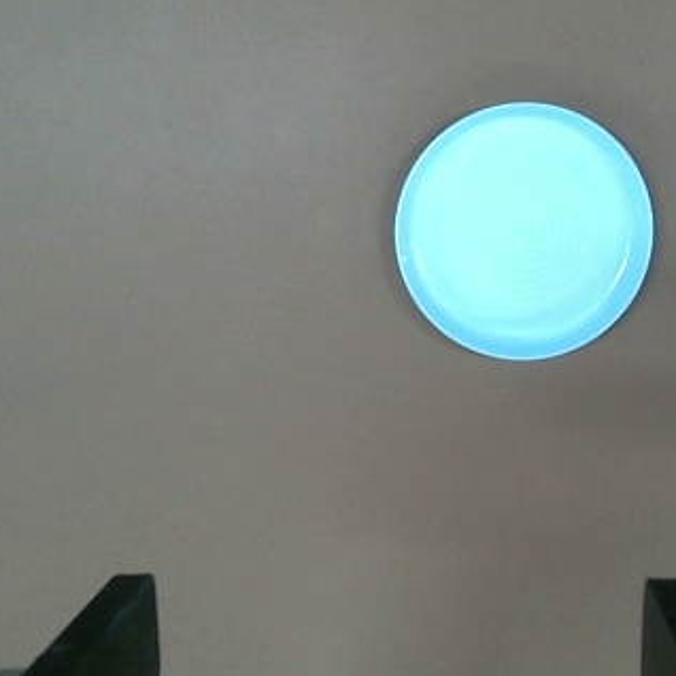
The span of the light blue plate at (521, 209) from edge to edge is 18.5 cm.
